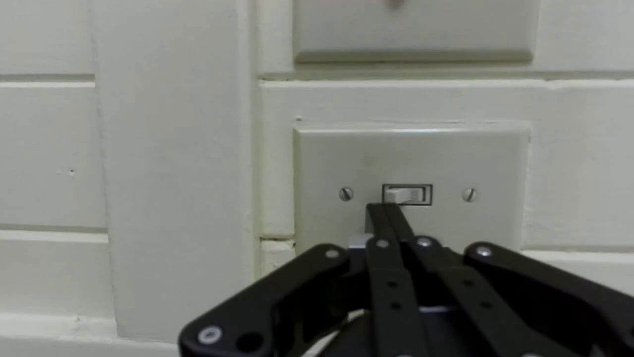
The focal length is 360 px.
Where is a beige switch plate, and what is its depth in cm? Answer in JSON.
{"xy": [322, 159], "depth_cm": 17.8}
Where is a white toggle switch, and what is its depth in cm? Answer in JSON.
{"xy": [406, 194], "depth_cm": 17.5}
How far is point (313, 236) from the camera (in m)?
0.185
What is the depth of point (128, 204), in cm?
18.0
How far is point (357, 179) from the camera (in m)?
0.178
